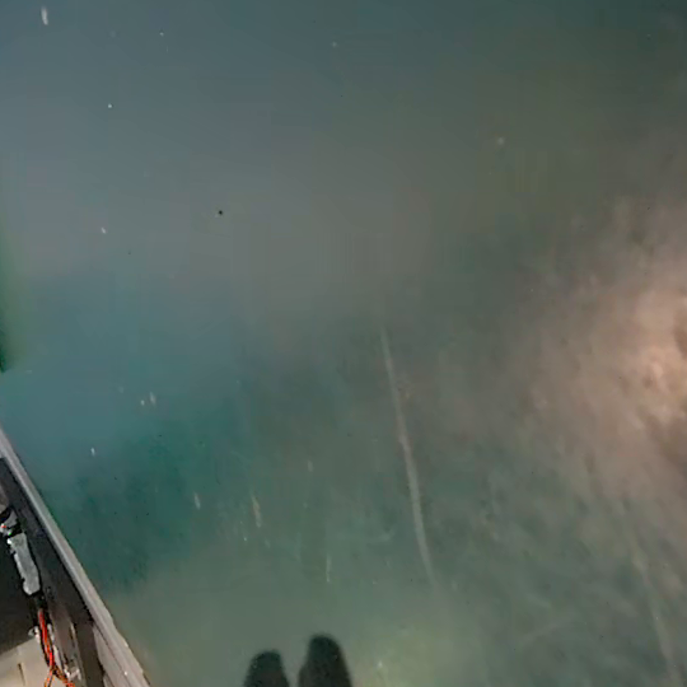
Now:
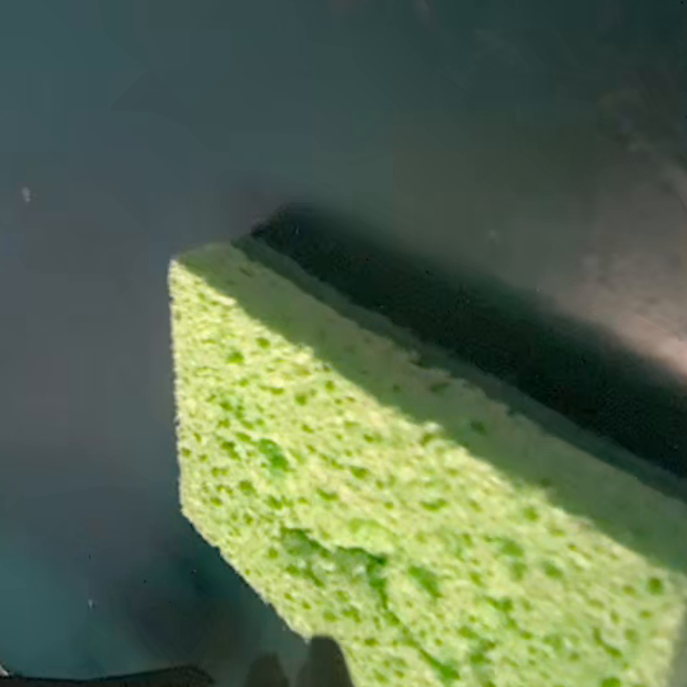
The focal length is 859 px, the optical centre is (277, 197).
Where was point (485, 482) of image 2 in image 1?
moved
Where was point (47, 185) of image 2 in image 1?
[63, 7]
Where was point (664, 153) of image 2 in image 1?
out of view
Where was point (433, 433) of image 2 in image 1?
moved
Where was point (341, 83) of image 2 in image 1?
out of view
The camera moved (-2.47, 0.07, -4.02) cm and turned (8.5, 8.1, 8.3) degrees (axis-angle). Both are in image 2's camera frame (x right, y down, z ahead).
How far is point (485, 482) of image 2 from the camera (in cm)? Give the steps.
Match in image 1: it moved, so can't triangulate
Estimated depth: about 13.4 cm
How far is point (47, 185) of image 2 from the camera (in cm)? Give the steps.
Match in image 1: (63, 7)
Lens distortion: small, but non-square pixels can throw off triangulation
Estimated depth: about 27.6 cm
